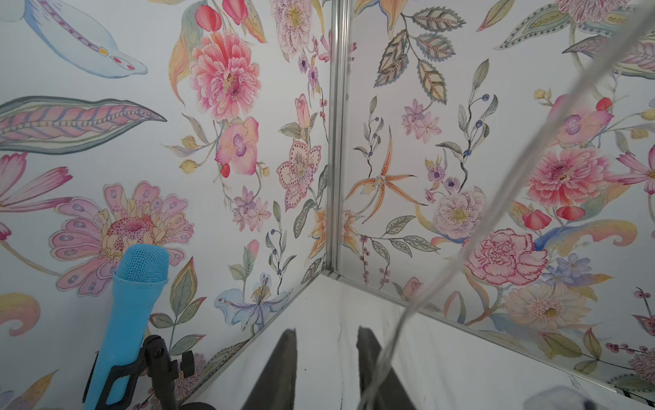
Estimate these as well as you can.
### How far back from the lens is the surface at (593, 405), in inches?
Depth: 17 in.

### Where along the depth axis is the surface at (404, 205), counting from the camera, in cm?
64 cm, roughly.

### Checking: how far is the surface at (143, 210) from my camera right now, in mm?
The depth is 322 mm.

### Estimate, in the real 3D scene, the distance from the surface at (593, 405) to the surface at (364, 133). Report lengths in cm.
Approximately 65 cm.

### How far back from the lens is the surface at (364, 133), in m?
Depth: 0.65 m.

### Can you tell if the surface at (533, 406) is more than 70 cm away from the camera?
Nope

